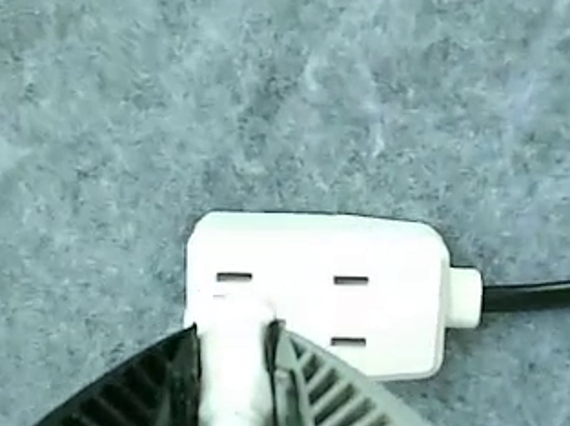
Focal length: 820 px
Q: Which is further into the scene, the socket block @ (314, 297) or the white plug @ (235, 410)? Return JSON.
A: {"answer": "socket block"}
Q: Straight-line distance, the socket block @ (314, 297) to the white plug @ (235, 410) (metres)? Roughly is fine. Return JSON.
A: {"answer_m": 0.04}
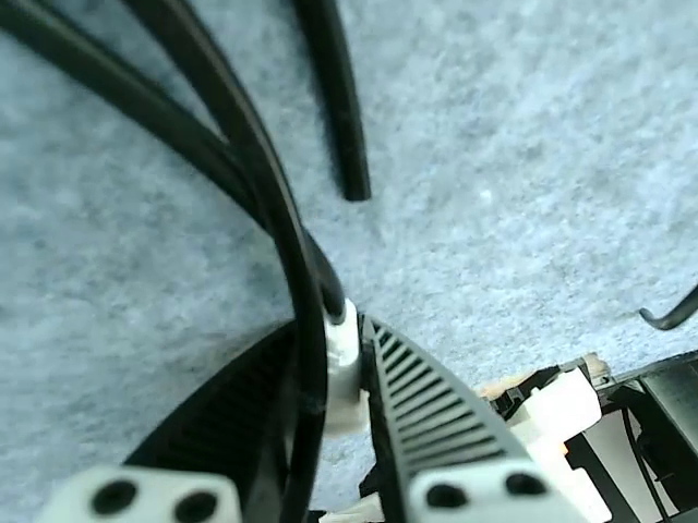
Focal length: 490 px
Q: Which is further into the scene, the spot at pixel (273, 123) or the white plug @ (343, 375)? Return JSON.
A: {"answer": "white plug @ (343, 375)"}
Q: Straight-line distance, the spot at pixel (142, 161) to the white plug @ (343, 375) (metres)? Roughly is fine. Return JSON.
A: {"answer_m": 0.07}
